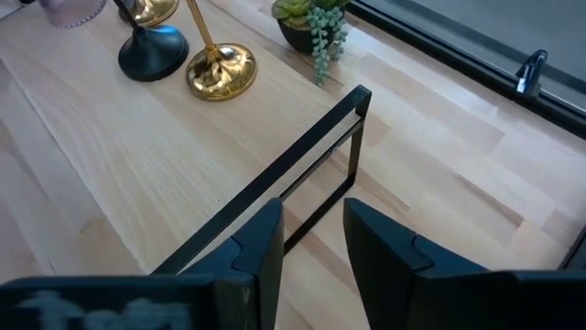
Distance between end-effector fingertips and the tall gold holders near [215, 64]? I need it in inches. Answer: Approximately 7.8 inches.
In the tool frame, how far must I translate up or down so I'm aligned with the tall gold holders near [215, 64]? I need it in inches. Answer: 1.8 inches up.
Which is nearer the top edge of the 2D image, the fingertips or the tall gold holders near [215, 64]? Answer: The tall gold holders near [215, 64].
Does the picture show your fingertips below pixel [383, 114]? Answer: Yes.
